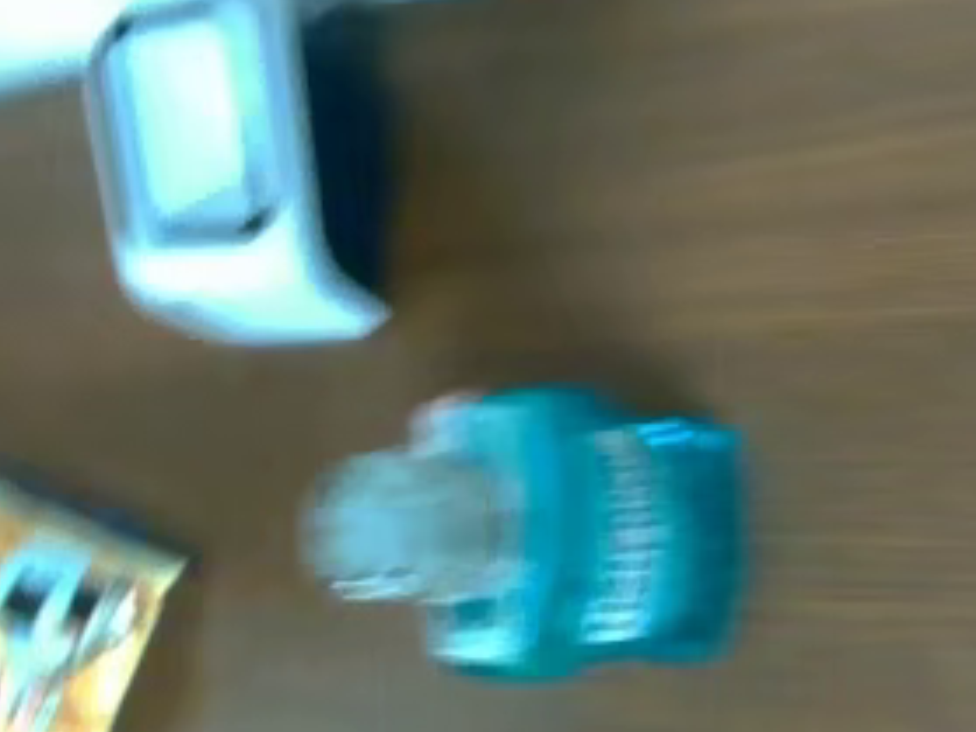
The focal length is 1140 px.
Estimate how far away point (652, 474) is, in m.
0.310
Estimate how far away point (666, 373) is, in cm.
40.4
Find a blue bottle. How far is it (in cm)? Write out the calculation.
Pixel: (547, 520)
Endpoints: (519, 391), (528, 678)
Apparent size = √((528 - 519)² + (678 - 391)²) = 287 px
True size ≈ 7.2 cm
Distance from the camera = focal length × true size / apparent size = 1140 × 7.2 / 287 = 28.6 cm
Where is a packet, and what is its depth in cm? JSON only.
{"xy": [64, 583], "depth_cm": 47.4}
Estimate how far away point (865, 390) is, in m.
0.373
